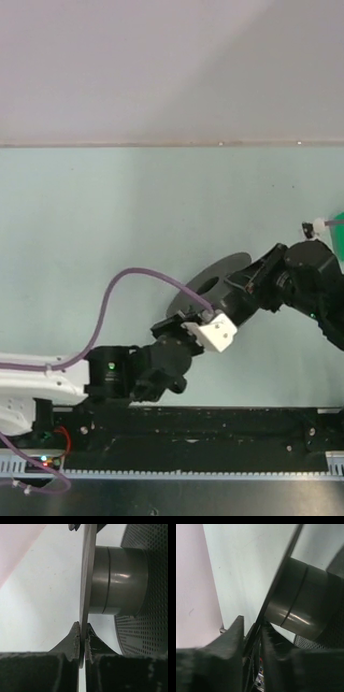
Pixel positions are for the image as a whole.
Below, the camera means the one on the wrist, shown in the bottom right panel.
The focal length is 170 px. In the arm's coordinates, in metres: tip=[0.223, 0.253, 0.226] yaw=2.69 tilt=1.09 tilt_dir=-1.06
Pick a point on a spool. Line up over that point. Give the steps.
Spool: at (305, 596)
Spot straight below the gripper: (281, 611)
Gap right in the picture ≈ 0.010 m
Gap up in the picture ≈ 0.016 m
Picture right, in the arm's axes = (cos(yaw), sin(yaw)) = (cos(2.69), sin(2.69)) = (-0.900, 0.436)
Picture up, in the arm's axes = (-sin(yaw), cos(yaw)) = (-0.436, -0.900)
Move = gap right * picture right + gap up * picture up = 0.010 * (-0.900, 0.436) + 0.016 * (-0.436, -0.900) = (-0.016, -0.010) m
New position = tip + move = (0.223, 0.253) + (-0.016, -0.010) = (0.207, 0.243) m
Distance to move = sqrt((-0.016)^2 + (-0.010)^2) = 0.019 m
Lined up before the move (within 0.02 m)? 0.019 < 0.02, so yes
